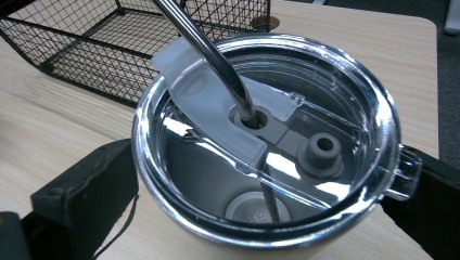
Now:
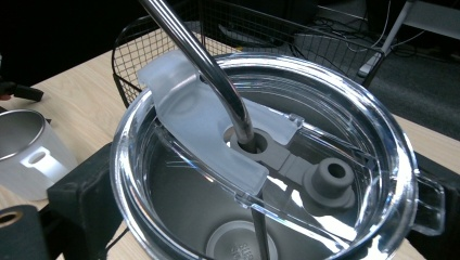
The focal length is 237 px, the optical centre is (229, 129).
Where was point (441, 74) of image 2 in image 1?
out of view
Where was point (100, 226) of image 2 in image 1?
on the gripper
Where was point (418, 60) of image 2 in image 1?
out of view
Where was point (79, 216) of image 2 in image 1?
on the gripper
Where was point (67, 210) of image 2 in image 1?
on the gripper
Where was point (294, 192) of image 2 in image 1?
moved
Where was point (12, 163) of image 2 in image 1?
out of view
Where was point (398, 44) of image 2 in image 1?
out of view
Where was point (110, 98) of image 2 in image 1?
[12, 59]
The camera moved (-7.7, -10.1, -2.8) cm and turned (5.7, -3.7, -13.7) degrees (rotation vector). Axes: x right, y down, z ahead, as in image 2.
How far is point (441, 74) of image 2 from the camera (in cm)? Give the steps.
Same point in image 1: out of view, so can't triangulate
Estimated depth ≈ 159.6 cm
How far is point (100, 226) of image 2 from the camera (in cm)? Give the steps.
Same point in image 1: it moves with the camera, so can't triangulate
Estimated depth ≈ 6.3 cm
